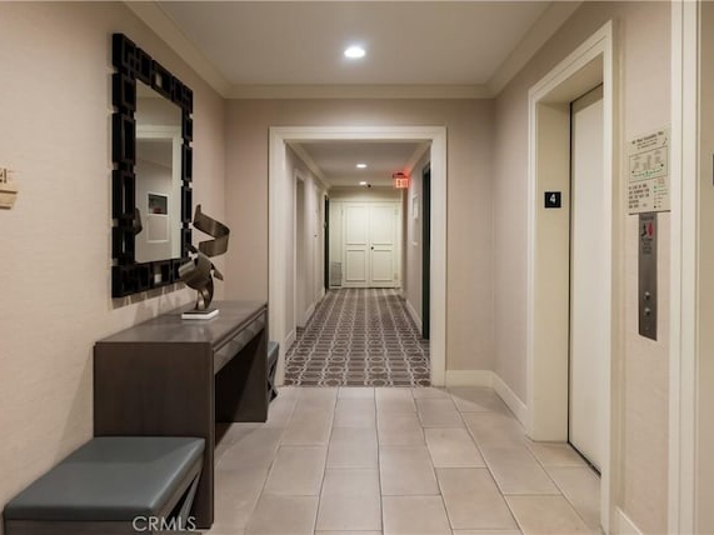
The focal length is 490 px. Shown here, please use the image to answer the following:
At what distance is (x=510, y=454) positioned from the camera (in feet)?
9.18

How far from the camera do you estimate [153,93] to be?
104 inches

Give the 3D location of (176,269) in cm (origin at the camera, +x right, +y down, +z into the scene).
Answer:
(-105, 1, 291)

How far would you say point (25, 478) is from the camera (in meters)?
1.67

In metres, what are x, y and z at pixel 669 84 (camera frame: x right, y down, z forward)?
(1.07, -0.62, 1.63)

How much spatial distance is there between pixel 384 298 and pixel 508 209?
670 cm

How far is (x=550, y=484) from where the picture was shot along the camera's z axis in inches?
96.1

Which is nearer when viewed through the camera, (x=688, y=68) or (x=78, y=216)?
(x=688, y=68)

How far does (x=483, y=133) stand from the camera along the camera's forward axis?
402 cm

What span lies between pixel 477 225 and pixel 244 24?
230 centimetres

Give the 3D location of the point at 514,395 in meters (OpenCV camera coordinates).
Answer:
(1.12, 0.91, 3.43)

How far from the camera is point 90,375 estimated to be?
2055 millimetres

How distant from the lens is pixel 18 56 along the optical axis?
5.45 ft

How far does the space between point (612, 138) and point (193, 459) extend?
210cm

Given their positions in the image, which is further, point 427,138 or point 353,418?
point 427,138

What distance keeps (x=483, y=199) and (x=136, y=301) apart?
276 cm

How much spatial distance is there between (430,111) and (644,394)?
9.45ft

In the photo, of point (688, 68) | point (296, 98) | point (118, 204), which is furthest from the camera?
point (296, 98)

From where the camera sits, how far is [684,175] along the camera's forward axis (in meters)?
1.52

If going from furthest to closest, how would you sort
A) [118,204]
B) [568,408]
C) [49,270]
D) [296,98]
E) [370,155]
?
[370,155], [296,98], [568,408], [118,204], [49,270]

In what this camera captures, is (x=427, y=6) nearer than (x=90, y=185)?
No

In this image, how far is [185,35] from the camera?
3.03 meters

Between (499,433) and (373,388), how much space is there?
1.24m
